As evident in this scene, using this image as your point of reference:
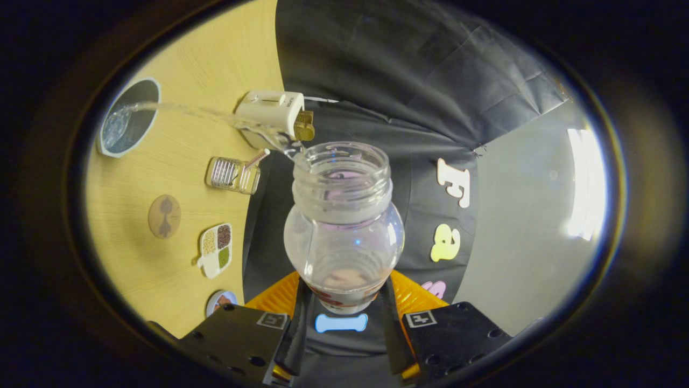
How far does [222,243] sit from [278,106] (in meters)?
0.429

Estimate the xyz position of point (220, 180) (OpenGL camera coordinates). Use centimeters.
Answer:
(-28.5, 5.3, -31.8)

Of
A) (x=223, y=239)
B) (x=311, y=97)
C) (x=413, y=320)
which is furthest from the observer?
(x=311, y=97)

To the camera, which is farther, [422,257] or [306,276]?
[422,257]

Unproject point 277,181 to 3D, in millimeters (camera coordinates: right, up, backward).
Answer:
(-328, 100, -765)

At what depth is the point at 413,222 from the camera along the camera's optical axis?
0.862 meters

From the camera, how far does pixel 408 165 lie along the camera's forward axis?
0.935 meters

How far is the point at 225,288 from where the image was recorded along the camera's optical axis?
388 mm

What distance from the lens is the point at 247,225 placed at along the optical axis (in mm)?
684

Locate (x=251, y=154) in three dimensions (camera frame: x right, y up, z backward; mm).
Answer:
(-334, 182, -521)

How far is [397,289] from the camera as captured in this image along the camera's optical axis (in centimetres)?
10.0

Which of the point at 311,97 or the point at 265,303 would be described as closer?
the point at 265,303

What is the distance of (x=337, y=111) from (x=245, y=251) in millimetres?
976

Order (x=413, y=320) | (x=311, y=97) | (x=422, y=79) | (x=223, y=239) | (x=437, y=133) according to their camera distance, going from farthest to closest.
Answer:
1. (x=437, y=133)
2. (x=311, y=97)
3. (x=422, y=79)
4. (x=223, y=239)
5. (x=413, y=320)

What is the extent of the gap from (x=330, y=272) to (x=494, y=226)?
4.543ft

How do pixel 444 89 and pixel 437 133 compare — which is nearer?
pixel 444 89

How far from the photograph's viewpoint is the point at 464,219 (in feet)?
3.179

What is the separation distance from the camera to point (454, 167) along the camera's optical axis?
1.033 m

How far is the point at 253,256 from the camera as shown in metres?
0.660

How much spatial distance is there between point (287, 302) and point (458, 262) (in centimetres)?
115.7

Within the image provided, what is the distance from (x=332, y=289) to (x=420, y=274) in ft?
3.017

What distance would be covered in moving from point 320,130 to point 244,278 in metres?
0.926

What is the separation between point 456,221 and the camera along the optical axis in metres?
0.943
